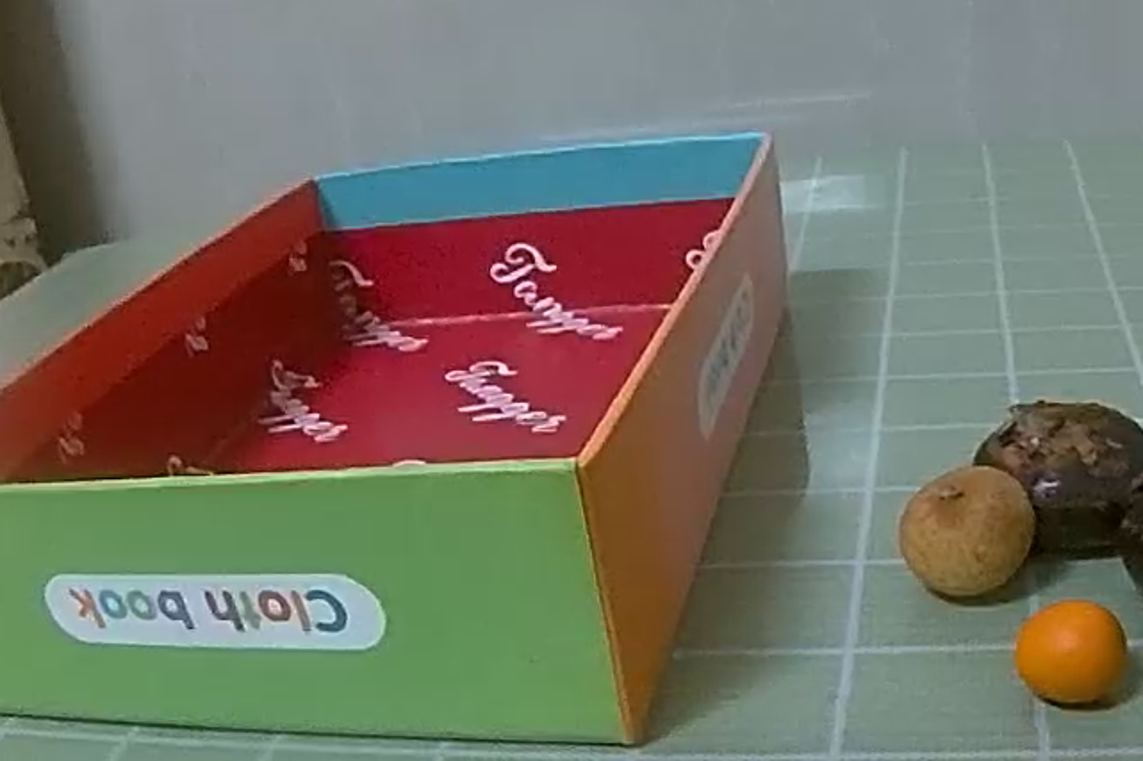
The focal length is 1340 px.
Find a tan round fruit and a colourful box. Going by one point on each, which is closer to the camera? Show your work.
Tan round fruit: at (967, 528), depth ~ 25.7 cm
Colourful box: at (382, 535), depth ~ 21.8 cm
Depths: 21.8 < 25.7
Answer: colourful box
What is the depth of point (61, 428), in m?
0.30
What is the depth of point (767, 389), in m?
0.37
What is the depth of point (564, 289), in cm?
43.7
